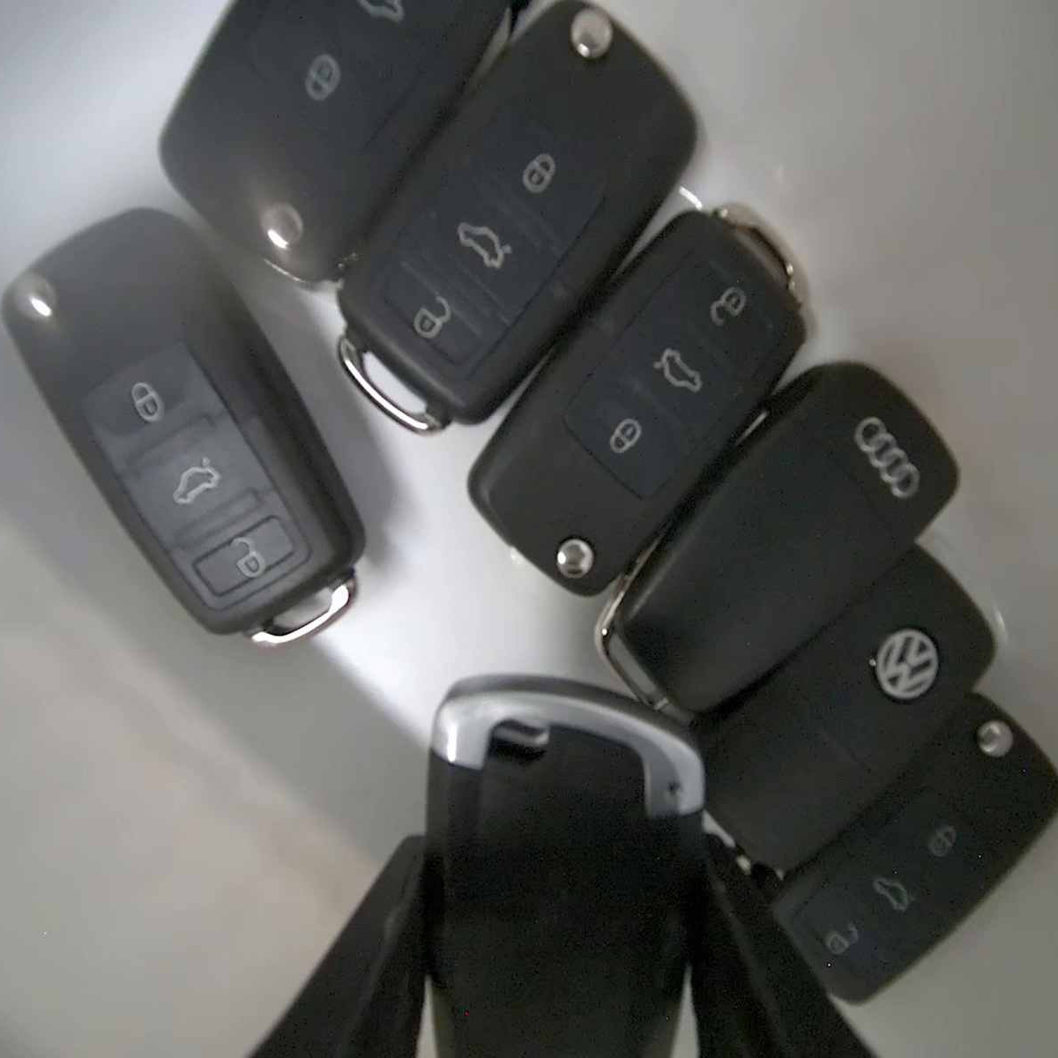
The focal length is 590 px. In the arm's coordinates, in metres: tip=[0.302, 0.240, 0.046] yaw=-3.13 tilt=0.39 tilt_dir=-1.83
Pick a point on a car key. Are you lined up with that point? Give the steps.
Car key: at (564, 778)
Where the gripper would land: (562, 867)
Error right in the image ≈ -0.001 m
Error up in the image ≈ 0.018 m
Image right, in the arm's axes = (cos(yaw), sin(yaw)) = (cos(-3.13), sin(-3.13)) = (-1.000, -0.012)
Image up, in the arm's axes = (-sin(yaw), cos(yaw)) = (0.012, -1.000)
Move = error right · image right + error up · image up = -0.001 · (-1.000, -0.012) + 0.018 · (0.012, -1.000) = (0.001, -0.018) m
Goal = tip + move = (0.302, 0.240) + (0.001, -0.018) = (0.303, 0.222) m
Distance to move = √(0.001² + (-0.018)²) = 0.018 m
Lined up (within 0.02 m)? 0.018 < 0.02, so yes
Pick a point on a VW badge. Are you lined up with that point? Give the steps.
VW badge: at (907, 665)
Where the gripper would land: (562, 867)
Error right in the image ≈ 0.066 m
Error up in the image ≈ 0.025 m
Image right, in the arm's axes = (cos(yaw), sin(yaw)) = (cos(-3.13), sin(-3.13)) = (-1.000, -0.012)
Image up, in the arm's axes = (-sin(yaw), cos(yaw)) = (0.012, -1.000)
Move = error right · image right + error up · image up = 0.066 · (-1.000, -0.012) + 0.025 · (0.012, -1.000) = (-0.066, -0.026) m
Goal = tip + move = (0.302, 0.240) + (-0.066, -0.026) = (0.236, 0.214) m
Distance to move = √((-0.066)² + (-0.026)²) = 0.071 m
Lined up (within 0.02 m)? 0.071 ≥ 0.02, so no
